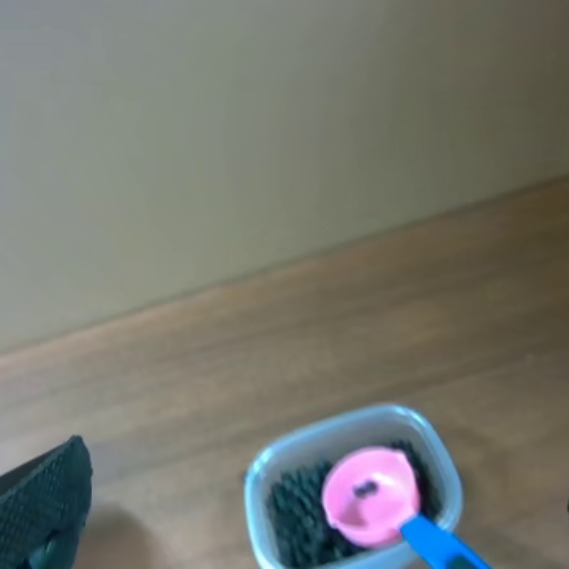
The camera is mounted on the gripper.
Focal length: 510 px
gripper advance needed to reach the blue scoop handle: 16.5 centimeters
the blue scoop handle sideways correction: 6.4 centimeters right
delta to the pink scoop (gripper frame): 2.4 centimeters right; 26.3 centimeters down; 24.6 centimeters forward
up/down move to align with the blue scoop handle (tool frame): 22.9 centimeters down
